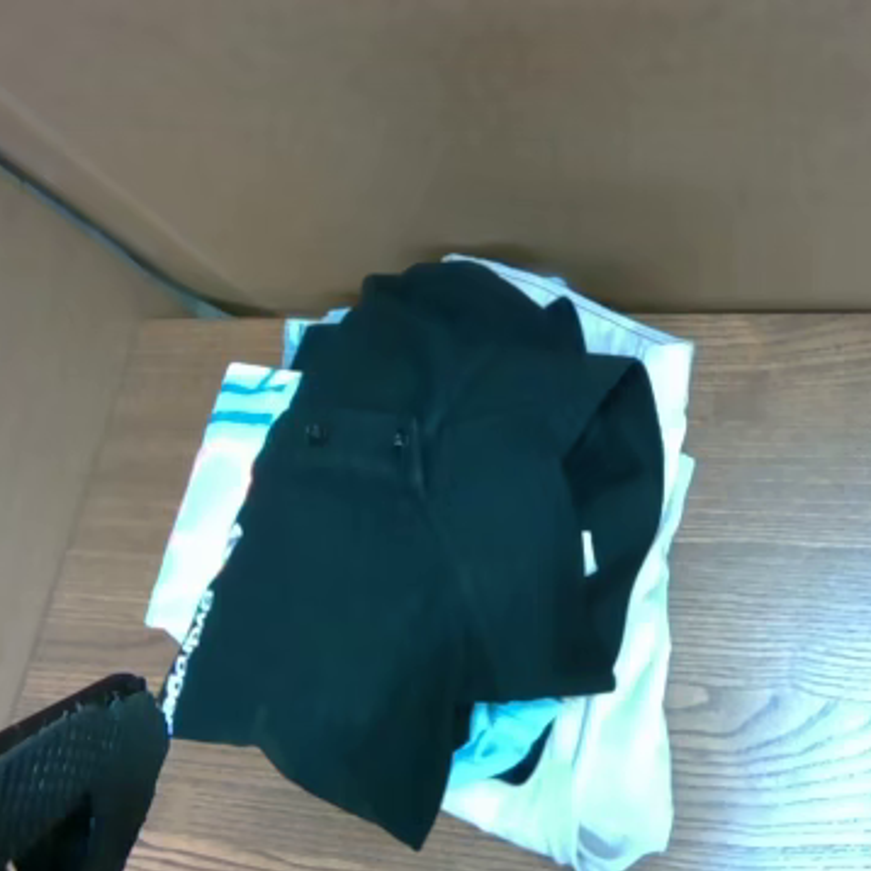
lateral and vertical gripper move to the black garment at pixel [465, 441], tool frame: Left by 3.0cm / down by 7.9cm.
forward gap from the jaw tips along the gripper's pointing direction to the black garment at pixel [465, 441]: 23.7cm.
